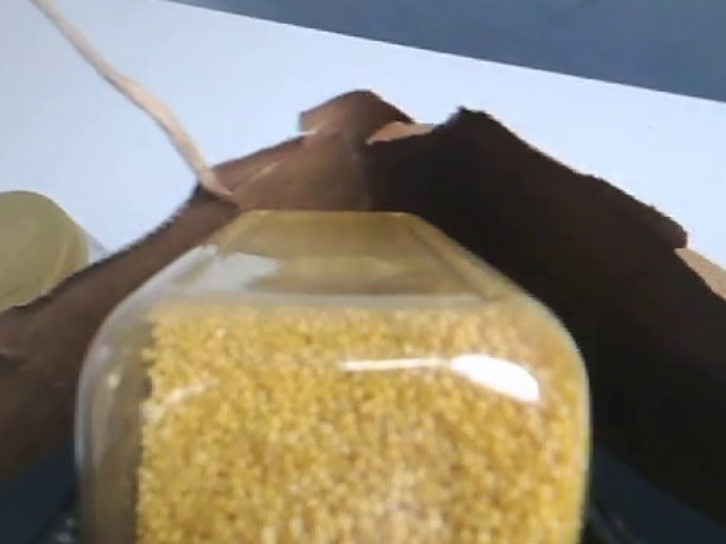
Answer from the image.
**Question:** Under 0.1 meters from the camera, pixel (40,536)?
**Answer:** yes

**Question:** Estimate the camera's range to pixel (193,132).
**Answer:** 0.609 meters

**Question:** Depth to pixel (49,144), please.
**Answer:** 0.645 meters

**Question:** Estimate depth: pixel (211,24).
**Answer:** 0.679 meters

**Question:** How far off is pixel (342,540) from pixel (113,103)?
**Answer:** 0.641 meters

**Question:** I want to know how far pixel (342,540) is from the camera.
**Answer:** 0.072 meters

